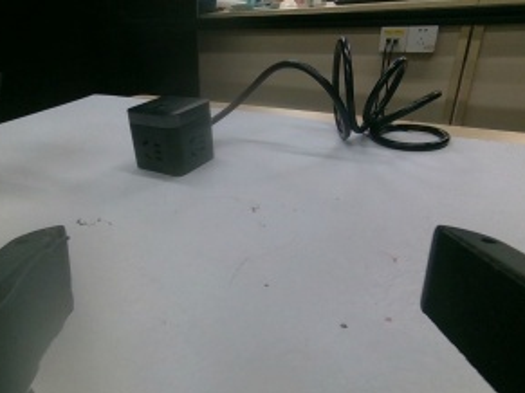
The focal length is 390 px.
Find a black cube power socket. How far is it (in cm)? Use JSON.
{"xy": [170, 121], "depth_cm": 33.0}
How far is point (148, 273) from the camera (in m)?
0.235
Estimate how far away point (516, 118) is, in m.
1.242
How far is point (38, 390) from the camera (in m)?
0.168
